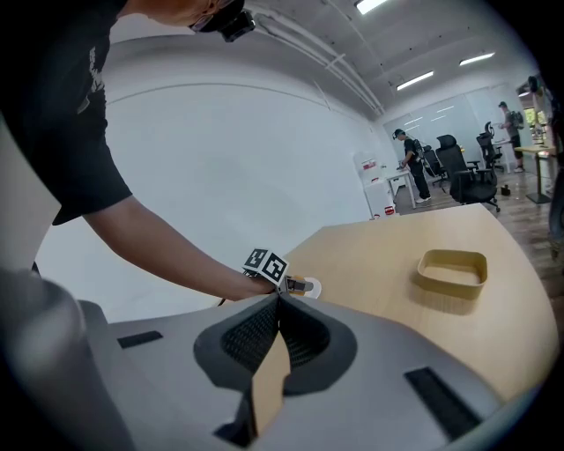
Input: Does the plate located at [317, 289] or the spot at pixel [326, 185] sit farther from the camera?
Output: the spot at pixel [326, 185]
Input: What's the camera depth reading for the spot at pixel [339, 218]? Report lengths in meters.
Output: 1.189 m
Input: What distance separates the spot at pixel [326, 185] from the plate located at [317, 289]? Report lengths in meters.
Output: 0.987 m
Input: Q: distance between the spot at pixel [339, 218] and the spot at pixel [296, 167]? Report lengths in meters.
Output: 0.613 m
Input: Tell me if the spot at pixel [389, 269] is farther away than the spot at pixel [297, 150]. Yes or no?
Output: no
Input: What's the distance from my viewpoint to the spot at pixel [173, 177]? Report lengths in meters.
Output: 0.499 m
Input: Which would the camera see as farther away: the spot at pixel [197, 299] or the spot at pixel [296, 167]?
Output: the spot at pixel [296, 167]
